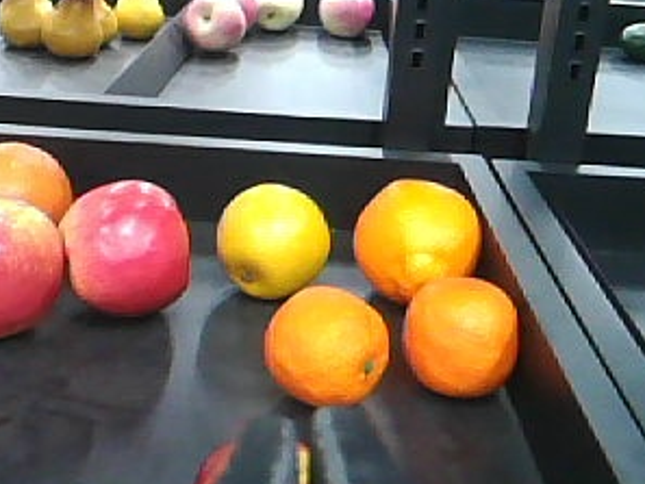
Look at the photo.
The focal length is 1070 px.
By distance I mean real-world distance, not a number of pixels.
distance between pixel <461, 250> and pixel <137, 46> = 84.4 cm
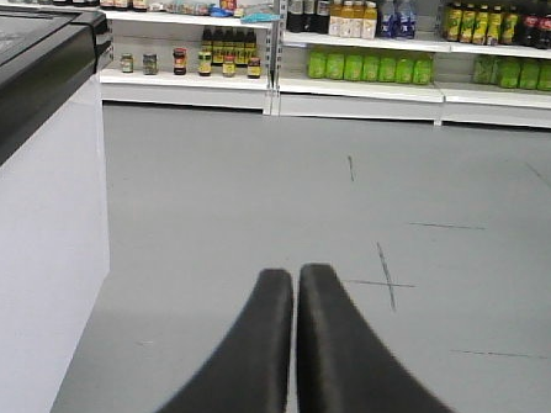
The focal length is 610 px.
distance between pixel <322, 211> and pixel <439, 179> = 63.3 cm
